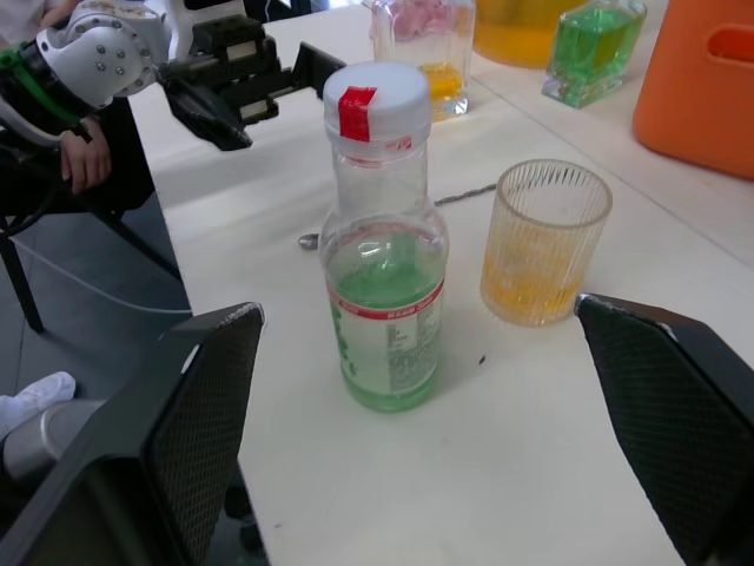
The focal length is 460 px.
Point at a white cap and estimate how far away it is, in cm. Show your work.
Pixel: (396, 120)
Edges: (325, 114), (429, 101)
Span in pixels = sqrt((429 - 325)^2 + (114 - 101)^2) = 105 px
True span ≈ 3.7 cm
Depth = focal length * true span / span in pixels = 460 * 3.7 / 105 = 16.2 cm
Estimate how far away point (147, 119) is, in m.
0.530
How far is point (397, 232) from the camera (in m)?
0.201
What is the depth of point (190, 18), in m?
0.304
